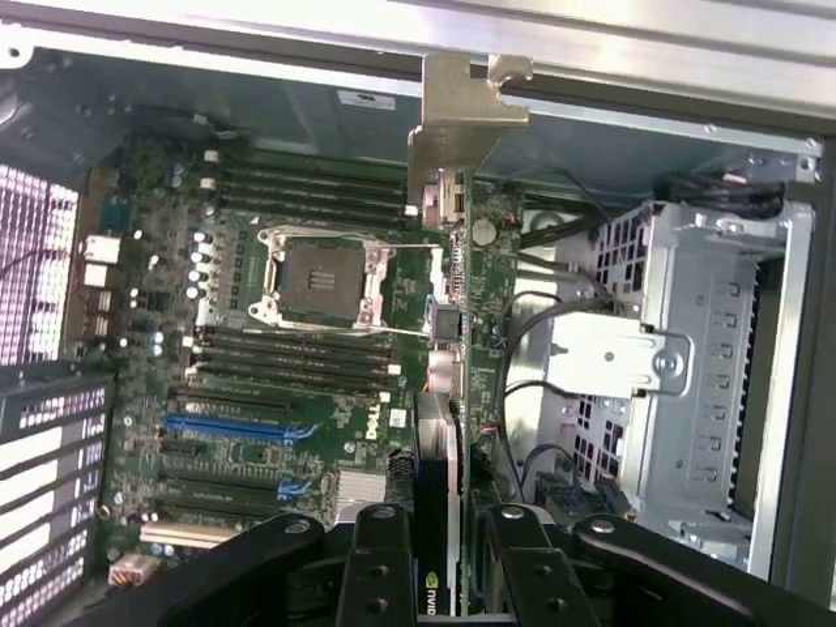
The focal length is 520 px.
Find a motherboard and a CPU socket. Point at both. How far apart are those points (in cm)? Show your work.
Motherboard: pixel (282, 307), depth ≈ 38.0 cm
CPU socket: pixel (323, 274), depth ≈ 38.1 cm
Offset in the image plane ≈ 3.8 cm
Depth offset = 38.1 - 38.0 = 0.1 cm
Total distance = √(offset in the image plane² + depth offset²) = √(3.8² + 0.1²) = 3.8 cm
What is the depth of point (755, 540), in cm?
24.7
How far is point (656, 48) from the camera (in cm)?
40.7
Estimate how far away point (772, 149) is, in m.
0.248
